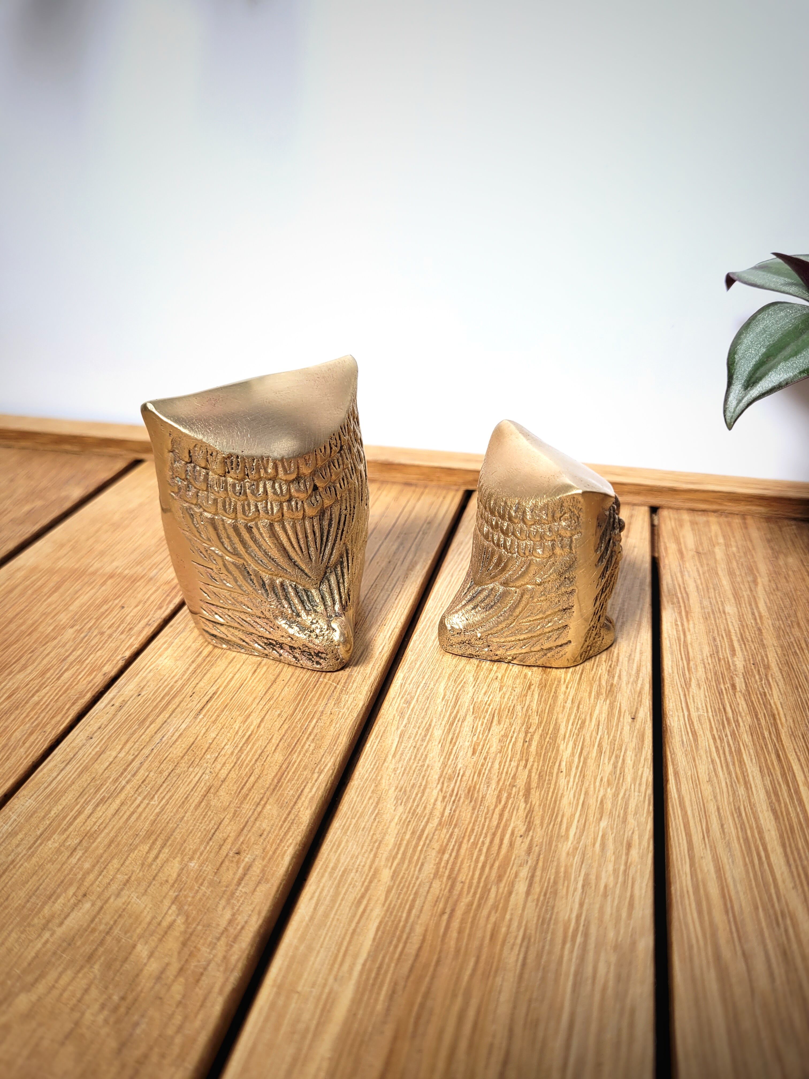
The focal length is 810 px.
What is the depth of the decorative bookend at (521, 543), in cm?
32.0
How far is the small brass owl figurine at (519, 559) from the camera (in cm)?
32.0
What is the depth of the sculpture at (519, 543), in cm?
32.0
